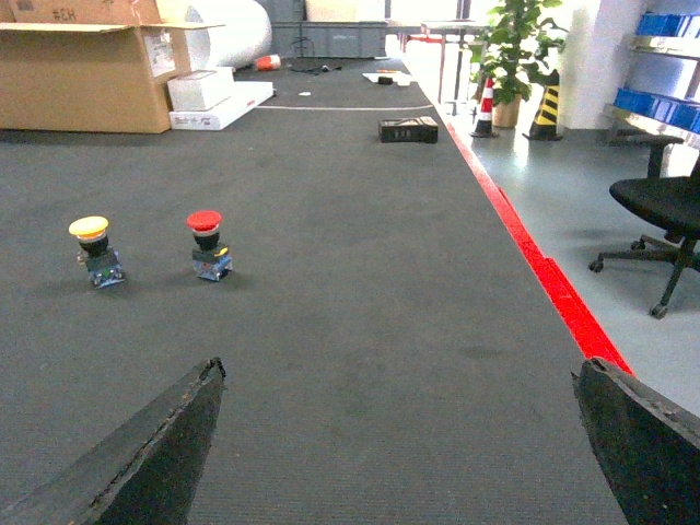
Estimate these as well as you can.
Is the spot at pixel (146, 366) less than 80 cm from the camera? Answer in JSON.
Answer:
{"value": true}
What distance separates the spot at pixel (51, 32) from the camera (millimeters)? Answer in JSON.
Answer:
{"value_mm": 963}
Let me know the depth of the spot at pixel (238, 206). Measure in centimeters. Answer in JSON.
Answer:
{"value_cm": 74.3}
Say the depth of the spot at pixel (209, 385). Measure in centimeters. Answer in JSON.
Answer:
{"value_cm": 9.1}
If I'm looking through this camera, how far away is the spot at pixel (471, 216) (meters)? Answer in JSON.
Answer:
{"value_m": 0.722}
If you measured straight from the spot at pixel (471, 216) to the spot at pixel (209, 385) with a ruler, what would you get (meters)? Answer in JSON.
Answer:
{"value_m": 0.678}
